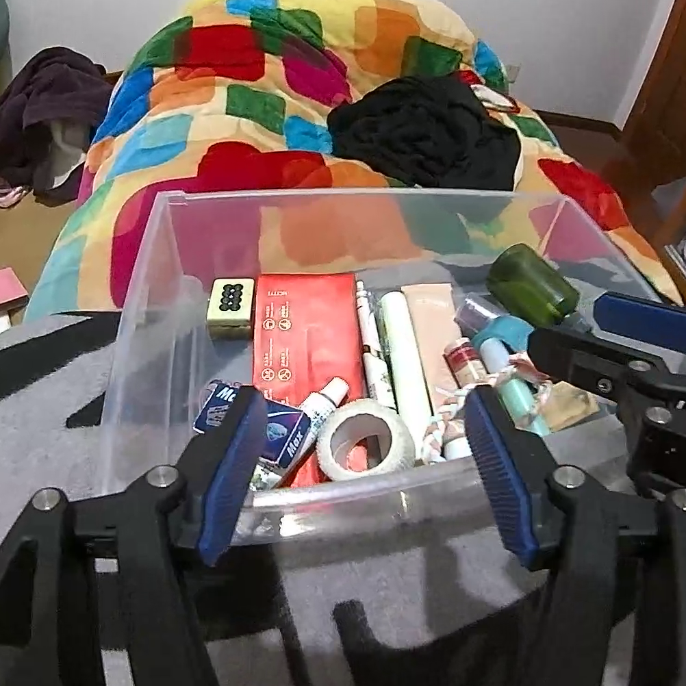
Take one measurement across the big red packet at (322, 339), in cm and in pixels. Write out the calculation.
Physical span ≈ 5.5 cm
Endpoints: (253, 340), (361, 339)
Apparent span = √((361 - 253)² + (340 - 339)²) = 108 px
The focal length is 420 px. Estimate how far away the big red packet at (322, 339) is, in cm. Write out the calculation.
Distance from the camera = focal length · physical span / apparent span = 420 · 5.5 / 108 = 21.4 cm
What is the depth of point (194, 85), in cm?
57.4
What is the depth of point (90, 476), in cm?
14.8
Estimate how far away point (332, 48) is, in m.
0.709
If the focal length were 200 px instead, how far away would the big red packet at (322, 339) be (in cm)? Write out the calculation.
Distance from the camera = focal length · physical span / apparent span = 200 · 5.5 / 108 = 10.2 cm
